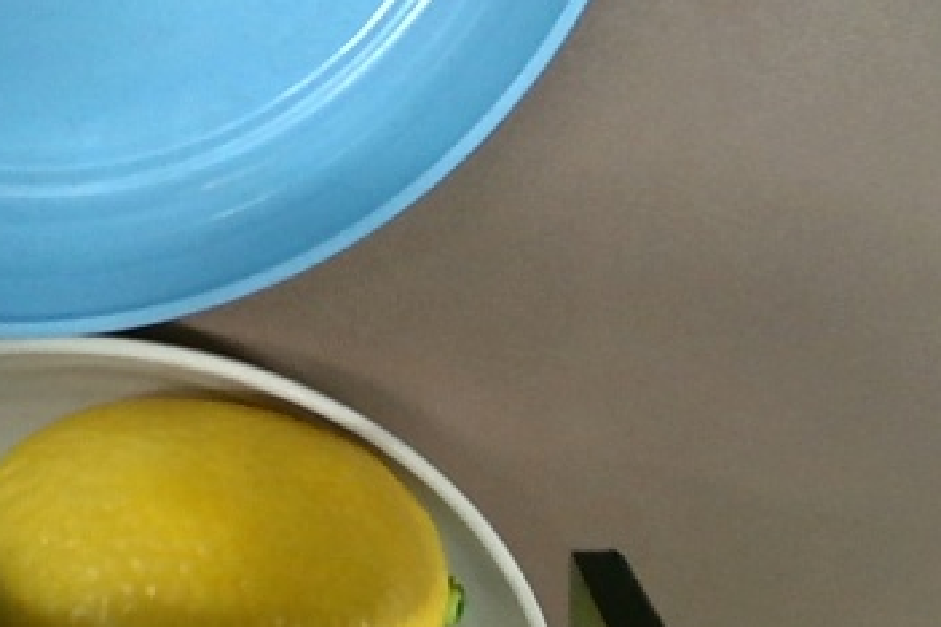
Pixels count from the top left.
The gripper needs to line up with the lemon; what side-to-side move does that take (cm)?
Left 0.8cm.

